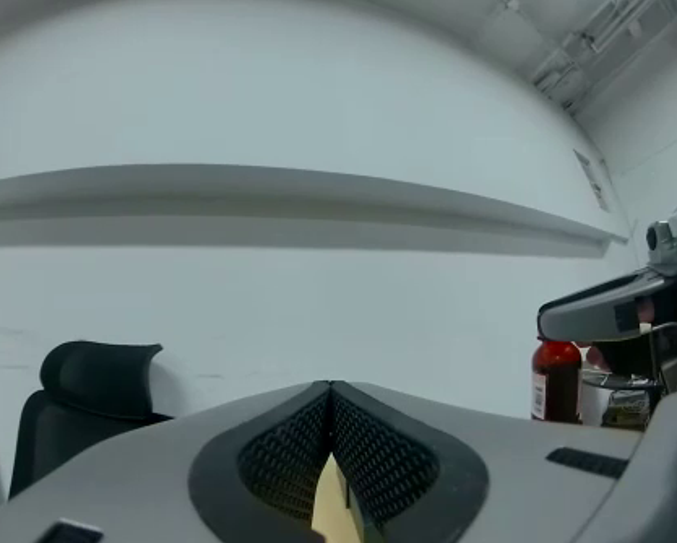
From where the picture was taken, the spot at pixel (181, 101) is about twenty-two inches away.
The distance from the camera to the spot at pixel (299, 88) comes out to twenty-seven inches.
The spot at pixel (257, 121) is at a depth of twenty-four inches.
The estimated depth of the spot at pixel (169, 176) from the camera is twenty-one inches.
The camera is separated from the spot at pixel (250, 308) by twenty-five inches.
Along the camera's viewing axis, the spot at pixel (429, 321) is thirty-one inches out.
Seen from the camera, the spot at pixel (400, 343) lies at a depth of twenty-nine inches.
